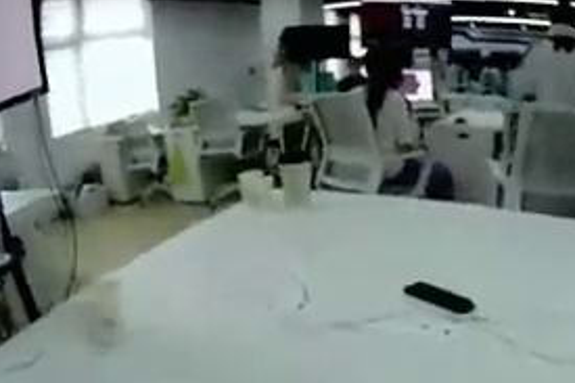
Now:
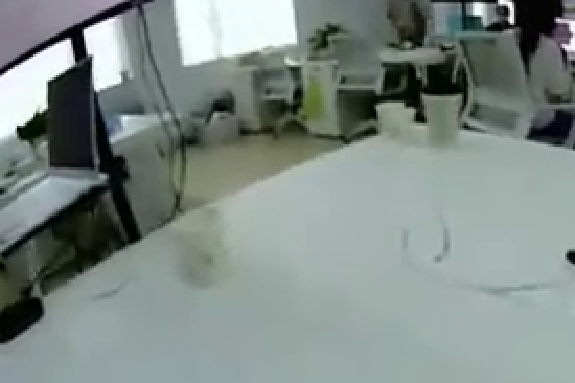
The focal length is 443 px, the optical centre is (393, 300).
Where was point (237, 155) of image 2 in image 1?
[110, 227]
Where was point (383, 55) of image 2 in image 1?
[241, 117]
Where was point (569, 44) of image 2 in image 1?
[416, 94]
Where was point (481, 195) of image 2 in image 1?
[333, 249]
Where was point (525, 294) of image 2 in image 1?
[372, 325]
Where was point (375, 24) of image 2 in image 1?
[234, 85]
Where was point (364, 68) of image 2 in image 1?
[224, 131]
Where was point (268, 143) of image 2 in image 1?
[136, 212]
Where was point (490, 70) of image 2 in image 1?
[341, 128]
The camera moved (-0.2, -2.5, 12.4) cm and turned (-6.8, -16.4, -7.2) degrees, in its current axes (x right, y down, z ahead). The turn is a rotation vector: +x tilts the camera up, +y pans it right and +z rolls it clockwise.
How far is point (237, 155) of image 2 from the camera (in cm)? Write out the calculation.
Same point in image 1: (110, 227)
Lens distortion: too large to triangulate
Estimated depth ≈ 373.4 cm
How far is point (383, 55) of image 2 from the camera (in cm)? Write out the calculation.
Same point in image 1: (241, 117)
Lens distortion: too large to triangulate
Estimated depth ≈ 331.1 cm
